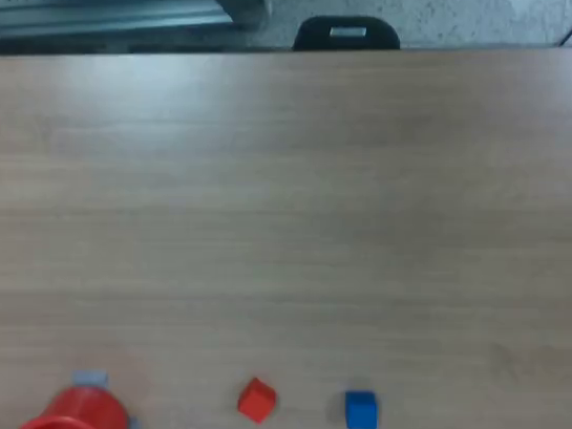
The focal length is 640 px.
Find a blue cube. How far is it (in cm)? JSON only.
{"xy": [360, 402], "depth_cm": 57.7}
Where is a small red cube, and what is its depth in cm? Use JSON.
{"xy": [258, 397], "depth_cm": 57.6}
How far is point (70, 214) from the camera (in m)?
0.575
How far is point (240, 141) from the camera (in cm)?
54.9
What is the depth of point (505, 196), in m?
0.543
